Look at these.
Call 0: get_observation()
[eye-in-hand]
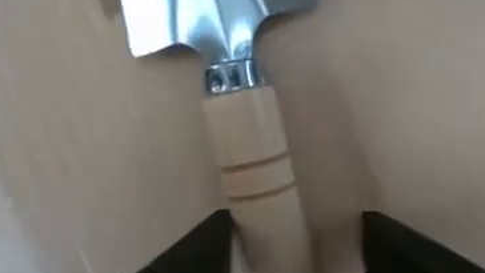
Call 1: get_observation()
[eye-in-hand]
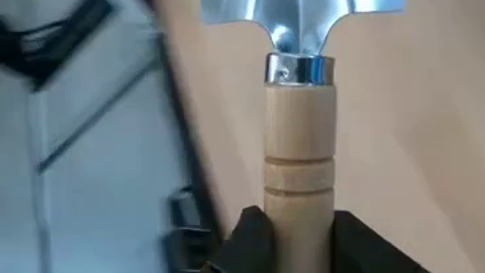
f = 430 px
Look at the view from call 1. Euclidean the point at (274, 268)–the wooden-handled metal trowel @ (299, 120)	1.3 inches.
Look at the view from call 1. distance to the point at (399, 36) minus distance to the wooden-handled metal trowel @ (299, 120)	10.5 inches.
